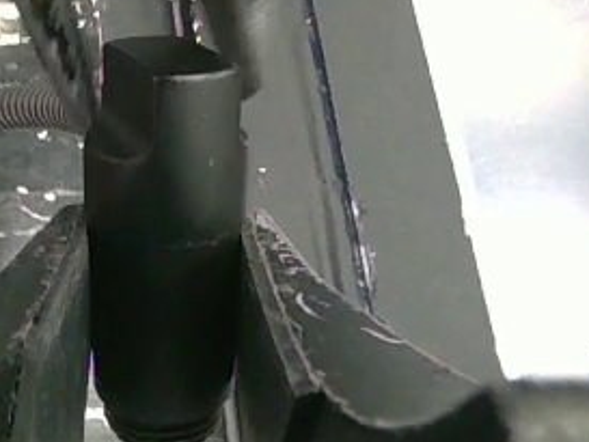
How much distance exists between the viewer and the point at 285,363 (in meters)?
0.086

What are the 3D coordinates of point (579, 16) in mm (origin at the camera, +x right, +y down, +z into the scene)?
(155, -114, 477)

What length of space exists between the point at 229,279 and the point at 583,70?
1.257ft

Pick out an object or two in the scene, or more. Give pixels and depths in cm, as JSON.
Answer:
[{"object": "black cylindrical hose fitting", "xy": [167, 158], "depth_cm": 11.4}]

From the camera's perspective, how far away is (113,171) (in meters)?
0.117

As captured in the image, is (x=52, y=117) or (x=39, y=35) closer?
(x=39, y=35)

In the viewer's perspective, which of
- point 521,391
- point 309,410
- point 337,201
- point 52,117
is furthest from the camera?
point 337,201

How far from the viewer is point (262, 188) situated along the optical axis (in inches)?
14.09

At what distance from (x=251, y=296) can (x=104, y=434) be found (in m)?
0.215

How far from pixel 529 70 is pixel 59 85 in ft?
1.149

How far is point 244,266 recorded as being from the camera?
12.0 centimetres

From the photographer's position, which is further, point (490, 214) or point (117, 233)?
point (490, 214)

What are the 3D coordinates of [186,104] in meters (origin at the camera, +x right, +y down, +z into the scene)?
(-0.014, -0.016, 0.111)

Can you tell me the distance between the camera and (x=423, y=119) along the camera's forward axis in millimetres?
405

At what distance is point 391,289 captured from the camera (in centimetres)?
37.1

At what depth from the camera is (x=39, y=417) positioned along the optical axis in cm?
7.9

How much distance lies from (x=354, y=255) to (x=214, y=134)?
0.257 meters

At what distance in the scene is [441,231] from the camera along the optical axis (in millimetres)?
391
